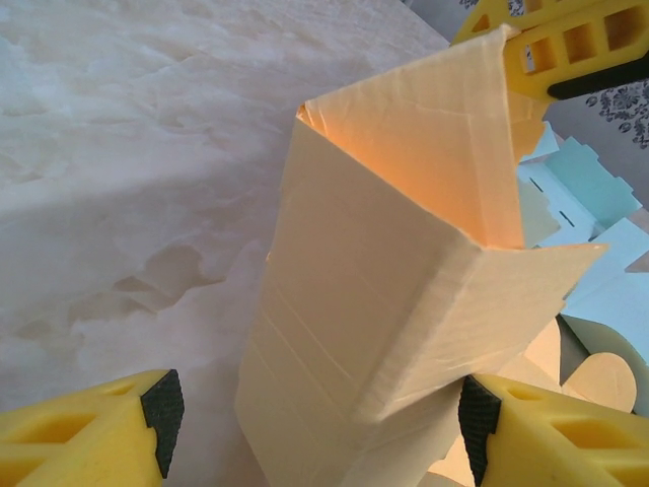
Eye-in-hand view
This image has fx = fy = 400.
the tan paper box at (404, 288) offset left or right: 0.5 in to the right
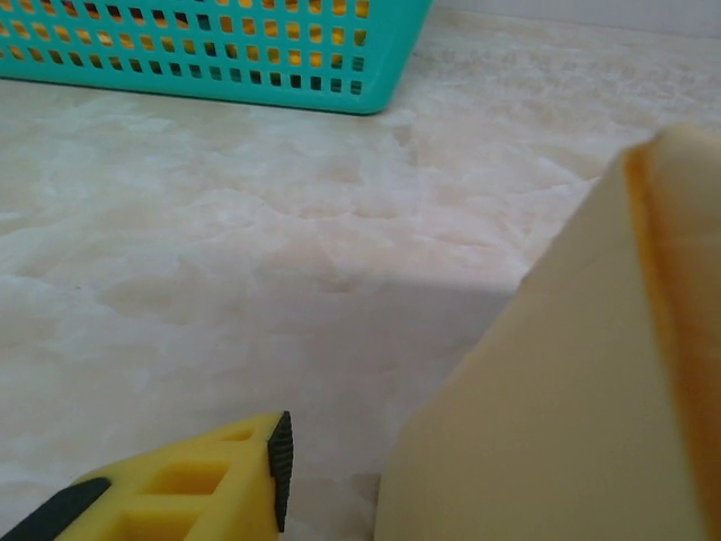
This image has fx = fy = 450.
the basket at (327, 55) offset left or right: 0.6 in to the left
